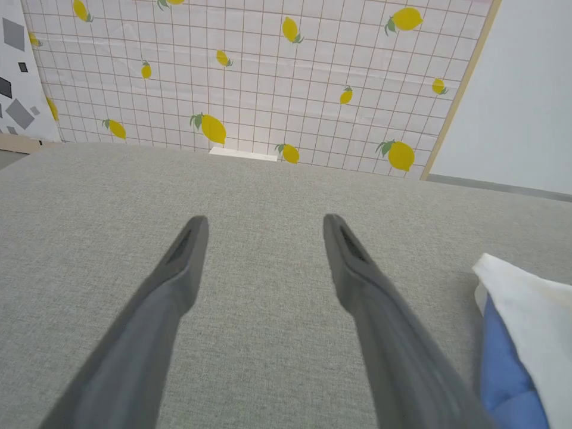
Please report the distance between the lens and the point at x=55, y=44. Answer in m. Digits only.
Answer:
0.779
From this vantage point, how far off is the point at x=224, y=332? Answer in m. Digits only.
Answer:
0.202
Measure the straight-line distance from the point at x=141, y=309 to the point at x=385, y=99. Answer in m. Digits only.
Answer:
0.901
Let me know whether the point at x=166, y=205 is farther from the camera than 0.16 metres.
Answer:
Yes.
Can you tell how far the point at x=141, y=309 is from the camera? Answer in m. Digits only.
Answer:
0.074
Depth reading at the point at x=155, y=145? Answer in m. Digits only.
Answer:
0.967
Which has the larger distance to the camera, the point at x=385, y=99 or the point at x=152, y=199?
Answer:
point at x=385, y=99
Give the 3D distance separating the point at x=55, y=44 and the point at x=224, y=332. Answer in m. Digits only.
Answer:
1.057
